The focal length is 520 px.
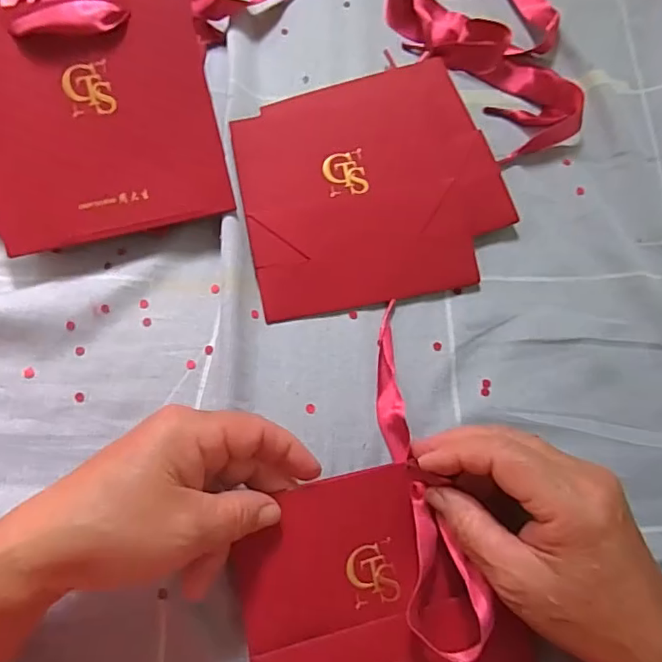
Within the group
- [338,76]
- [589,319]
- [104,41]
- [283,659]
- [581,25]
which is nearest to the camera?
[283,659]

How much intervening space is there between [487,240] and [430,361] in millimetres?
96

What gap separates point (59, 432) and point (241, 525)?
126mm

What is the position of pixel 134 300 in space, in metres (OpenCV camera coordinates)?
(-0.121, -0.019, 0.316)

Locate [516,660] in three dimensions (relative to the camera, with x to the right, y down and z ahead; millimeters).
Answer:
(94, 167, 276)

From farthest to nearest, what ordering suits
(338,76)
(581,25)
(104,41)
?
1. (581,25)
2. (338,76)
3. (104,41)

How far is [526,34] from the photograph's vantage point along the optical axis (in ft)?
1.353

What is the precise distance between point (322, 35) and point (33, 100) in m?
0.221

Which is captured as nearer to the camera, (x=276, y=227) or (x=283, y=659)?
(x=283, y=659)

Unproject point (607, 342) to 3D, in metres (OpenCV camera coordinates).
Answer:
(0.175, 0.007, 0.340)

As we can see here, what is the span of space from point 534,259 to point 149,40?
28.3cm

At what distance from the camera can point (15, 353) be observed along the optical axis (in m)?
0.297

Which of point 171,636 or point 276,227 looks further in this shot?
point 276,227

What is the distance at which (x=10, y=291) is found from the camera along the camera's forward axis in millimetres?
312

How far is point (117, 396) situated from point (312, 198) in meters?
0.171

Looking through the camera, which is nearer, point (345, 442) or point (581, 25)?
point (345, 442)

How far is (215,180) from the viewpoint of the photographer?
322 mm

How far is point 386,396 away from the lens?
31.3cm

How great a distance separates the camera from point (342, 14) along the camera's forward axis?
40.9 centimetres

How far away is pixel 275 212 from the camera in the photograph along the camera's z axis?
328mm

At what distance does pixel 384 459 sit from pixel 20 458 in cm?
20.1

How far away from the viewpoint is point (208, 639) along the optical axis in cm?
26.4

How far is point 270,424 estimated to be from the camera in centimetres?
25.5
